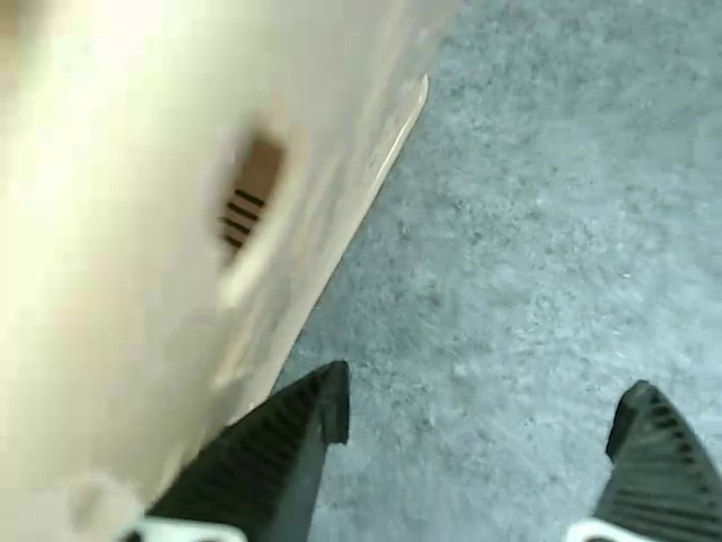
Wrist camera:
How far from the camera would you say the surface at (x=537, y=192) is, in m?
0.177 m
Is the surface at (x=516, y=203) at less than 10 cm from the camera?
no
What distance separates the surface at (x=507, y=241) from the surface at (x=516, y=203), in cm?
1.4 cm
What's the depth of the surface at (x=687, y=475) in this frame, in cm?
8.4 cm
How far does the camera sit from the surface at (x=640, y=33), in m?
0.191 m
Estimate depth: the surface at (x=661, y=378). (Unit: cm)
16.6 cm
